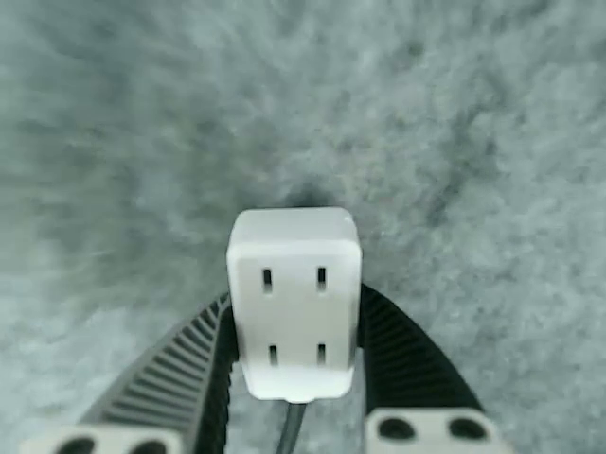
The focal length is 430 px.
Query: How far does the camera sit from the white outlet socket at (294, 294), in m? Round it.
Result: 0.10 metres
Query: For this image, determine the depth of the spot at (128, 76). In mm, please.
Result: 116 millimetres
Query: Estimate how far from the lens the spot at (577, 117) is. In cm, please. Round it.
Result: 11 centimetres
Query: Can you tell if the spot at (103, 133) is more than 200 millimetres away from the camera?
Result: No
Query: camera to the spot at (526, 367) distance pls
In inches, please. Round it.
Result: 5 inches
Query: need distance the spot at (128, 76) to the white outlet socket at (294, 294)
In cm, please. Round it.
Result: 7 centimetres
